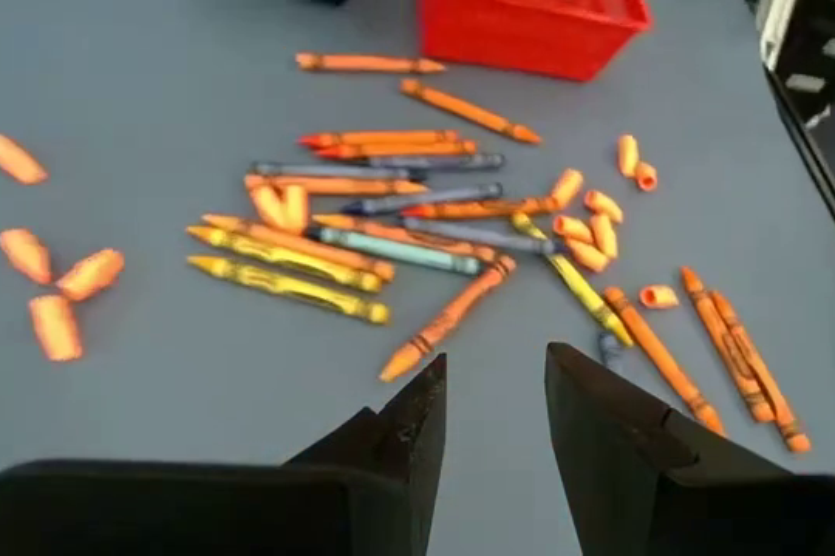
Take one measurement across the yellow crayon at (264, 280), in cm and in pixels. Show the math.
Actual span ≈ 9.3 cm
Opposite edges: (187, 258), (388, 316)
Apparent span = √((388 − 187)² + (316 − 258)²) = 209 px
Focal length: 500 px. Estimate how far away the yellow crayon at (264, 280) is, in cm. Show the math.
Distance from the camera = focal length × actual span / apparent span = 500 × 9.3 / 209 = 22.2 cm
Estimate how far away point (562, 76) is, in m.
0.351
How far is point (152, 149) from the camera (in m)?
0.249
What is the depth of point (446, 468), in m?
0.208
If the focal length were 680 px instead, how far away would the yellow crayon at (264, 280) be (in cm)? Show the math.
Distance from the camera = focal length × actual span / apparent span = 680 × 9.3 / 209 = 30.3 cm
